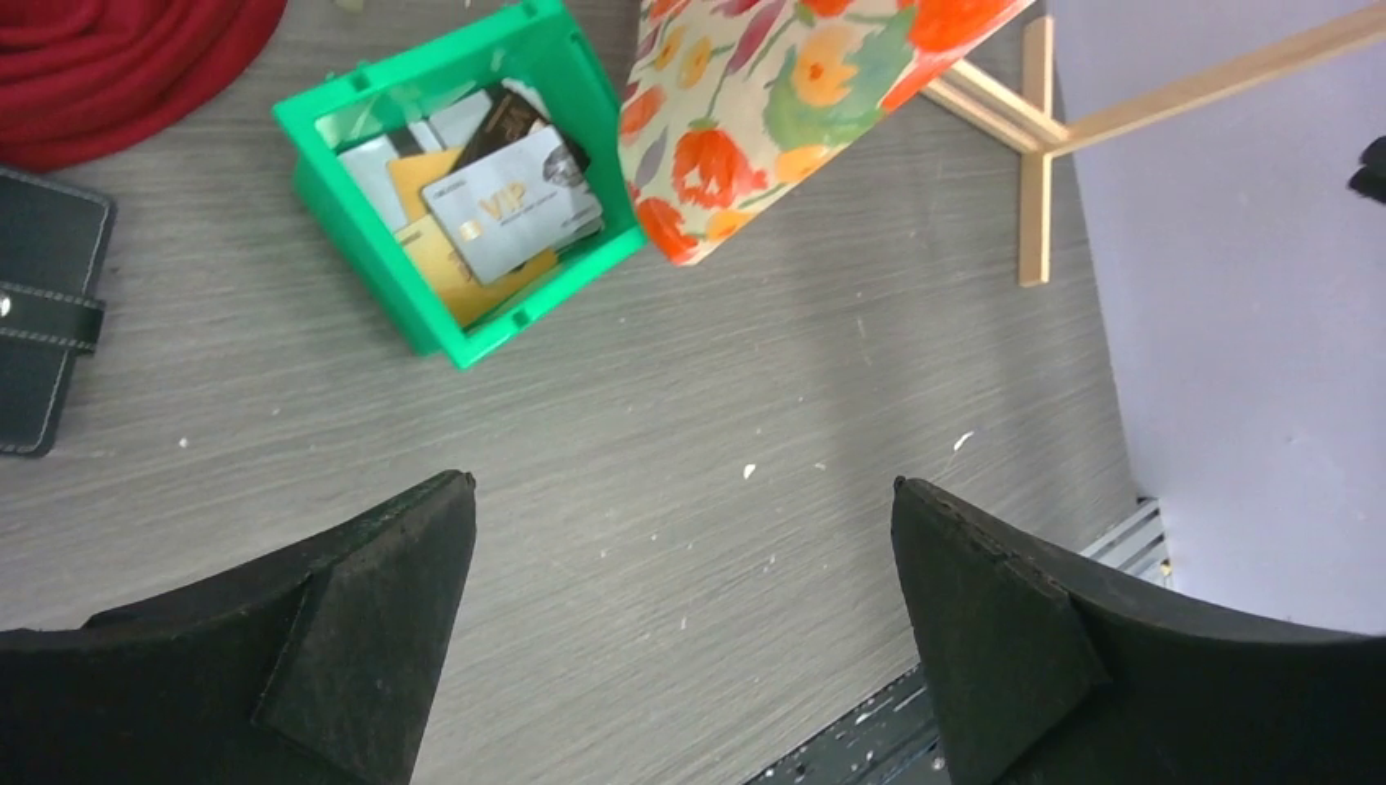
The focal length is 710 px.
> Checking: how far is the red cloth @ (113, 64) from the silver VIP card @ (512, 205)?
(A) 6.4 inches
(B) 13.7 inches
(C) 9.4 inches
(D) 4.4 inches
(A)
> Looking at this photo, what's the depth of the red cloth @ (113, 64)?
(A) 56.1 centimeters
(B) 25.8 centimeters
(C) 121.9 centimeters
(B)
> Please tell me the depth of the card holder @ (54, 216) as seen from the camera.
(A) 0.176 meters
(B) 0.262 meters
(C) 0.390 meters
(B)
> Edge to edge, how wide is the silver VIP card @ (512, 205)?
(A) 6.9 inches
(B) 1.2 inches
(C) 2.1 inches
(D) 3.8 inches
(C)
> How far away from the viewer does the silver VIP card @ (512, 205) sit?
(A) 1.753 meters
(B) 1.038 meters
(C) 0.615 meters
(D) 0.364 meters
(D)
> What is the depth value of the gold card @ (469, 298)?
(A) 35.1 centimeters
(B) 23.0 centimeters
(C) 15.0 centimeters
(A)
